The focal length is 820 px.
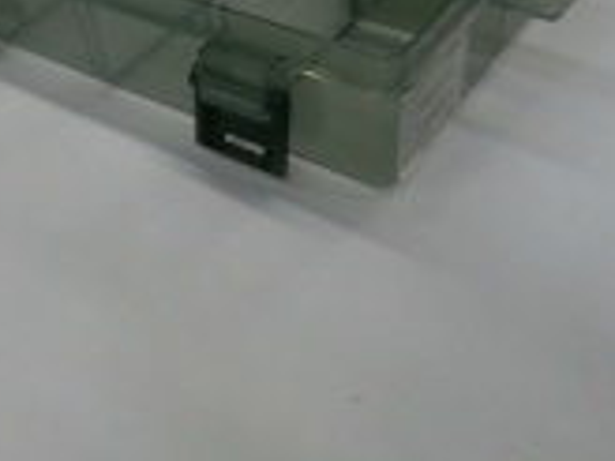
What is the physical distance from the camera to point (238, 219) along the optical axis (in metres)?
0.20

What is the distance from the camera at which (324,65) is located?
0.18 metres

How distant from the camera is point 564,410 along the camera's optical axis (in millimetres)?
164

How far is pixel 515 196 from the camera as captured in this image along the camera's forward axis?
20.6 cm

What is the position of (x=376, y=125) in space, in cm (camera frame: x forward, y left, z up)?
(19.1, -1.6, 2.4)

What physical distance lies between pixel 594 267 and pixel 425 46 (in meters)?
0.06

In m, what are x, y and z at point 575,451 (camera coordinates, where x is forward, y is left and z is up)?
(0.159, -0.051, -0.043)

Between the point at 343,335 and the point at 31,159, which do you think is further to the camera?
the point at 31,159

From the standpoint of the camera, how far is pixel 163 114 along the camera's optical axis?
23.4 cm

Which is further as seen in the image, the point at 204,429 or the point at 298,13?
the point at 298,13

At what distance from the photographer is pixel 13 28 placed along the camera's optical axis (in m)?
0.25

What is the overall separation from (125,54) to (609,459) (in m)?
0.16

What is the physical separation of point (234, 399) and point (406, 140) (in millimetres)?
74

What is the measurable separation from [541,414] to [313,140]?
8.4 cm

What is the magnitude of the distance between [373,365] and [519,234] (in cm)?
5.1

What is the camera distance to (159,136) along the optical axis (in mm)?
228

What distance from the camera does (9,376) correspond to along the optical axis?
0.579 ft

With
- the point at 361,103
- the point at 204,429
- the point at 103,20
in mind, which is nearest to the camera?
the point at 204,429

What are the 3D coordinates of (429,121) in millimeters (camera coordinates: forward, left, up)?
(208, -30, 27)

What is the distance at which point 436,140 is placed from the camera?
223 mm

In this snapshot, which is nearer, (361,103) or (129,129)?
(361,103)

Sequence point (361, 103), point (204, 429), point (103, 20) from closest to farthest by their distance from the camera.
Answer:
point (204, 429) → point (361, 103) → point (103, 20)

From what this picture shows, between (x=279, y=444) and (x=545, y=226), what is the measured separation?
0.08 metres
